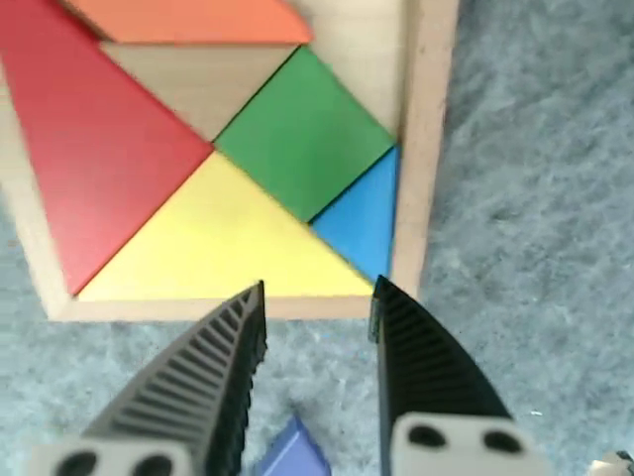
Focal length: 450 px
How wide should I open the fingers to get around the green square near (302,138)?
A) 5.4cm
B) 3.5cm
B

